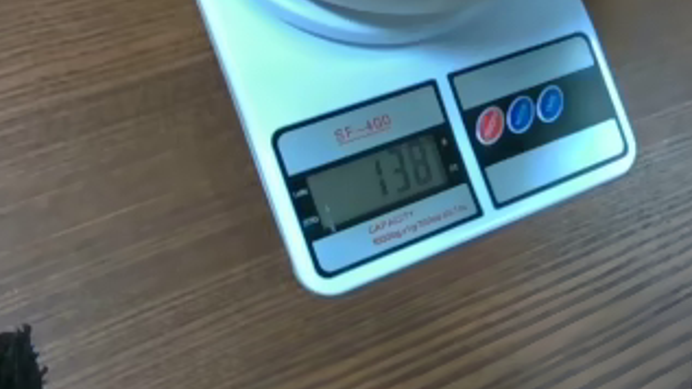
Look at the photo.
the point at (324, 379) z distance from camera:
26.3 cm
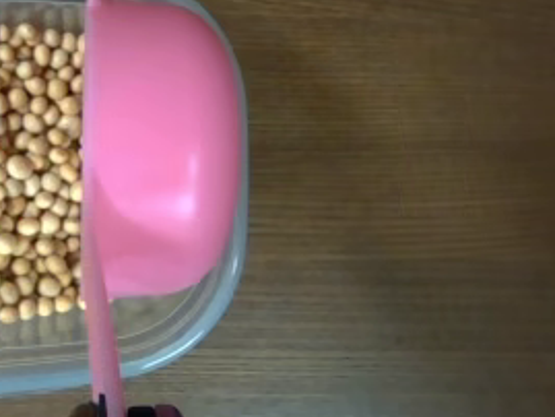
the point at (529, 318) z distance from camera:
32.8 cm
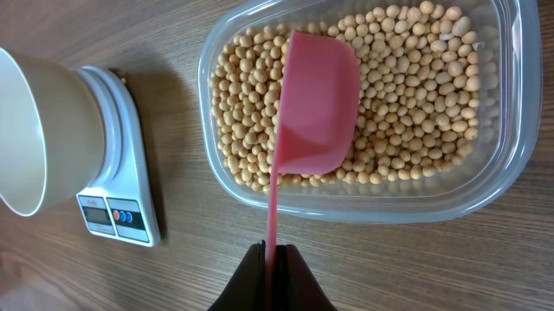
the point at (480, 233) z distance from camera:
17.2 cm
